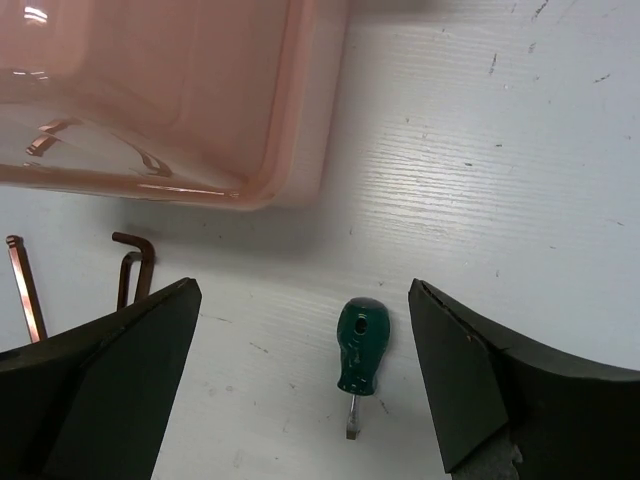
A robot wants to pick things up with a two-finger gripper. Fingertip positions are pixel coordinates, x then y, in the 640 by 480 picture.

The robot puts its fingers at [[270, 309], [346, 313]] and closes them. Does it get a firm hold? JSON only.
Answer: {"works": false, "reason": "finger_hits_object"}

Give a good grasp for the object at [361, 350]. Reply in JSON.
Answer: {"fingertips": [[325, 340], [407, 346]]}

